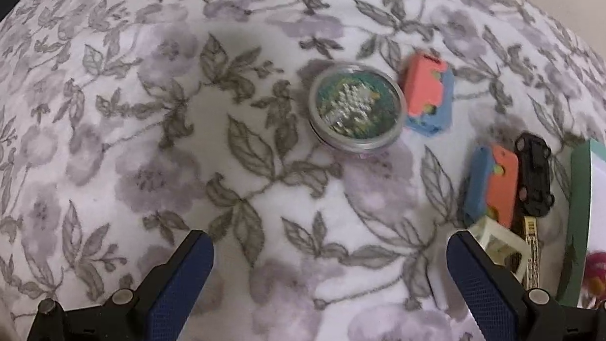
To head to the black toy car, should the round tin at (x=355, y=106) move down or up in the image?
Down
Does the black toy car need moving right or left to be centred horizontally in the frame?
Left
Is the round tin at (x=355, y=106) narrow enough to fit between the fingers when they open to 10 cm?
Yes
Quick one: in the image, is the round tin at (x=355, y=106) right of the black toy car or left of it?
Left
